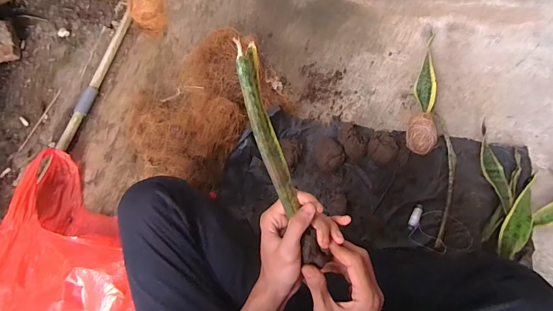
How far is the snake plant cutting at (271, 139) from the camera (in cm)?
33.0
